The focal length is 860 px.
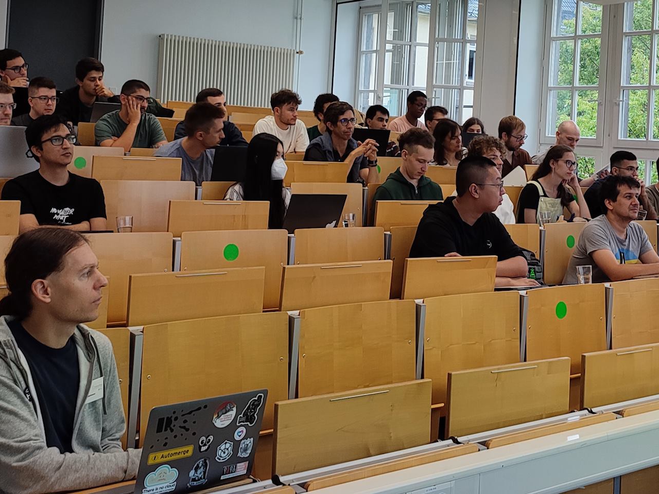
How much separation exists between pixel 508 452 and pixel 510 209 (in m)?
2.84

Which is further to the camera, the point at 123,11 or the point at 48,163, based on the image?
the point at 123,11

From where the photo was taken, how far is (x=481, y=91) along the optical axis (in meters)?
9.97

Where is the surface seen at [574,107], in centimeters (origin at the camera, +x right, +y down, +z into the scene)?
(268, -153, 963)

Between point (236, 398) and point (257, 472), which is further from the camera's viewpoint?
point (257, 472)

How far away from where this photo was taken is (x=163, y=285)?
2629mm

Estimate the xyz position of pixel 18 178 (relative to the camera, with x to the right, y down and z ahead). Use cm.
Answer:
(-133, -29, 359)

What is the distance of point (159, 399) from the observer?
2.37 meters

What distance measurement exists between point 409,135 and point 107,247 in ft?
7.09

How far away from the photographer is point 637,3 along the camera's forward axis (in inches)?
355

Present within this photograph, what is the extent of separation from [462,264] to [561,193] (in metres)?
2.07

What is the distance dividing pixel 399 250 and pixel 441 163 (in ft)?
7.53

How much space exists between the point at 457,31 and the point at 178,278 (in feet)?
27.8

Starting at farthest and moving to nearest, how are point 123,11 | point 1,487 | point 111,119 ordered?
point 123,11 → point 111,119 → point 1,487

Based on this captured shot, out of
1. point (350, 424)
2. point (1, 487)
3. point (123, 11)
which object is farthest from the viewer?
point (123, 11)

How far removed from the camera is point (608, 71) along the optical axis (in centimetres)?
922

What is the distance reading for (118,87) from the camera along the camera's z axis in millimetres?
9694

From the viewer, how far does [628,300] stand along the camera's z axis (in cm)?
361

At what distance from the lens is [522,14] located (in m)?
9.64

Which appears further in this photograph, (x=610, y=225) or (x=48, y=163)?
(x=610, y=225)

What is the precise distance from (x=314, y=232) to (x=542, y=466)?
5.67ft

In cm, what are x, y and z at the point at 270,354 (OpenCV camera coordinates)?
(-18, 33, 259)

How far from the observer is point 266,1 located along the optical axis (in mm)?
10854
